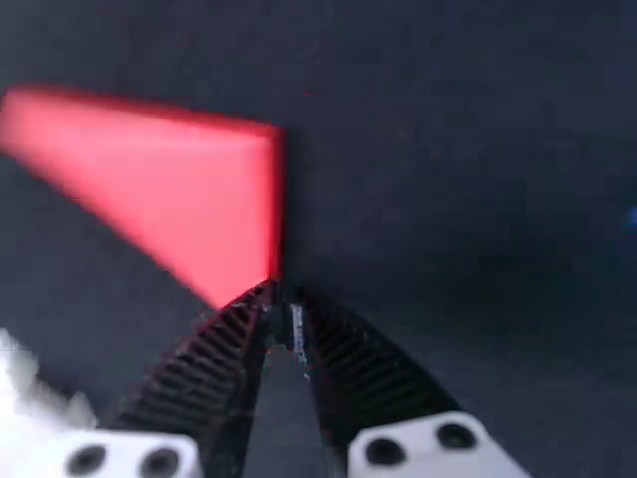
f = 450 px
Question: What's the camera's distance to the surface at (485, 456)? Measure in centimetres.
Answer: About 7.2 cm.

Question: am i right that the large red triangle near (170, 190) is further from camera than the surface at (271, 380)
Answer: No.

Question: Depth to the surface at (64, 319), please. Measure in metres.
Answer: About 0.183 m.

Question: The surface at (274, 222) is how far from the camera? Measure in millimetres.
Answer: About 118 mm.

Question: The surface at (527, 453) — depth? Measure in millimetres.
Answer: About 151 mm.

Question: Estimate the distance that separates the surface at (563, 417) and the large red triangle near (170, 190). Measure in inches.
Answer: About 5.2 in.

